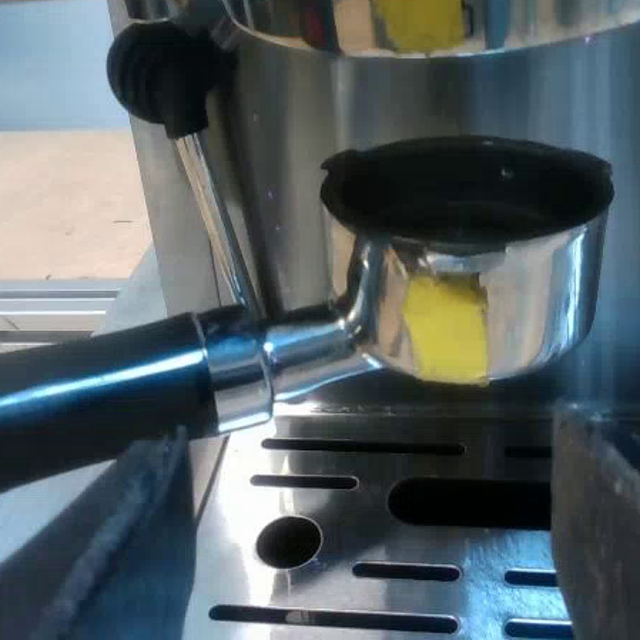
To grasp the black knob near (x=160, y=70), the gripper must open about 2.7 cm.
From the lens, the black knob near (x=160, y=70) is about 22.9 cm away.
